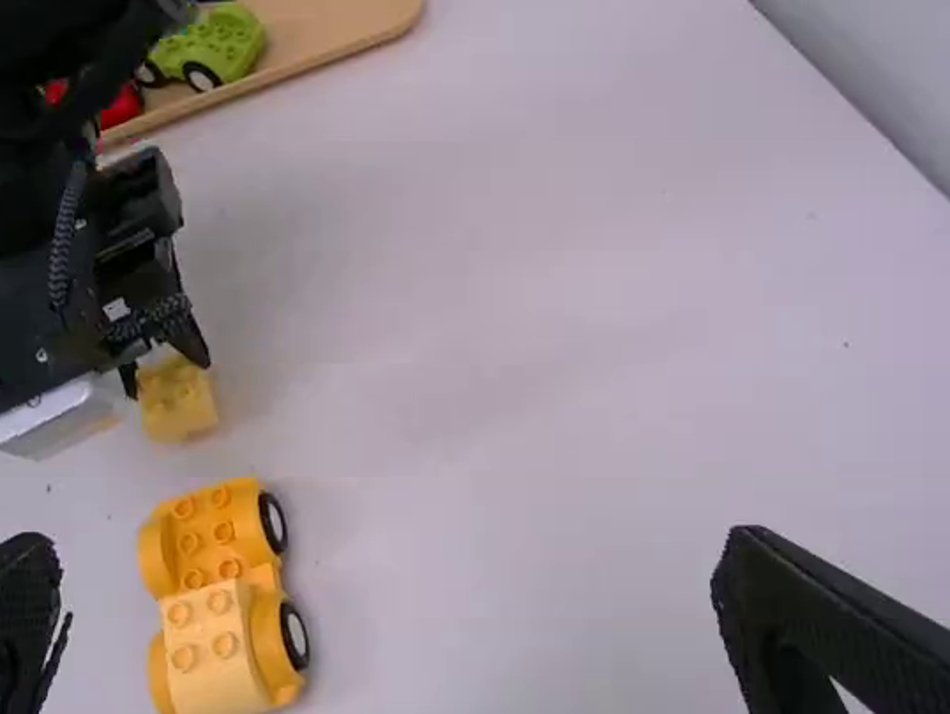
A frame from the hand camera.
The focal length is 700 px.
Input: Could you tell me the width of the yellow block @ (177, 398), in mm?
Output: 35 mm
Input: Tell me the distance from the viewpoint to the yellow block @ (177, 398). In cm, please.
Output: 33.3 cm
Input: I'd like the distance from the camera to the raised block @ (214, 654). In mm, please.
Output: 258 mm
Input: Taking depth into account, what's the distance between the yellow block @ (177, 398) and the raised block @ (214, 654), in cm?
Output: 12.1 cm
